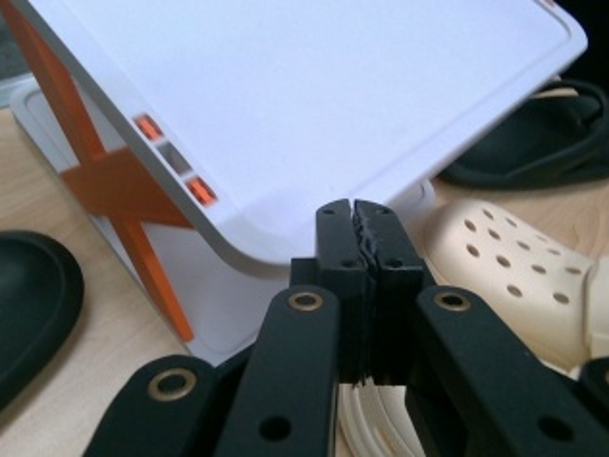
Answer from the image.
* **est. distance the surface at column 586, row 220 to the surface at column 496, row 265:** 218 millimetres
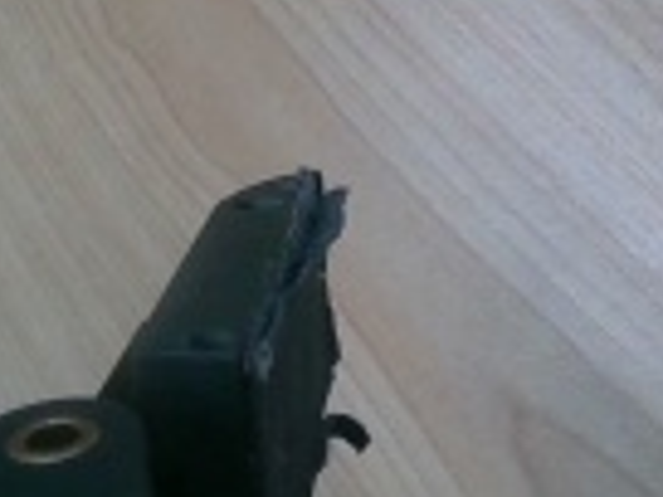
* **est. distance the surface at column 2, row 489 to the surface at column 489, row 187:** 107 millimetres
